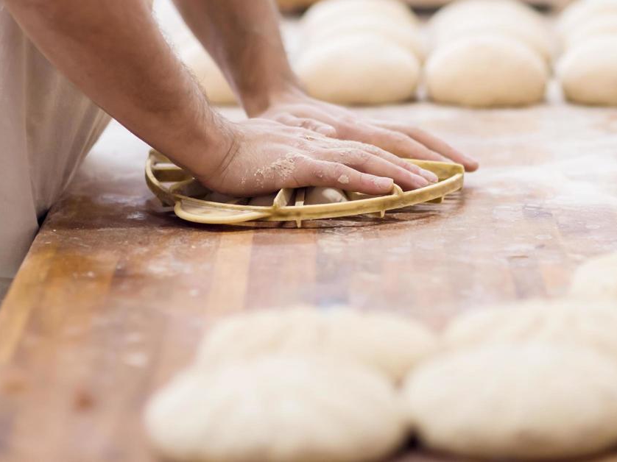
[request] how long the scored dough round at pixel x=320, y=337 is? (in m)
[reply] ~0.151 metres.
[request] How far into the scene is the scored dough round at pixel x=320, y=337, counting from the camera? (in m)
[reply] ~1.155 metres.
